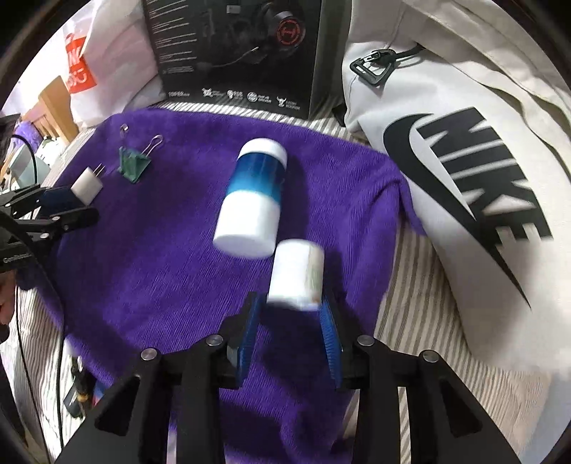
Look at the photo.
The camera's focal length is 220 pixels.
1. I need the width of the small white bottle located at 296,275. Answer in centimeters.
2.7 cm
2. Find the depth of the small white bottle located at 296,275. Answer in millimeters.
108 mm
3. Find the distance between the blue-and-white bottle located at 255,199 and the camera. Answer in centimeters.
11.8 cm
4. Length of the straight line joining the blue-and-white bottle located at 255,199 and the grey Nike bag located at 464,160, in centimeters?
12.0 cm
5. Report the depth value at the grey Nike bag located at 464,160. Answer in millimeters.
85 mm
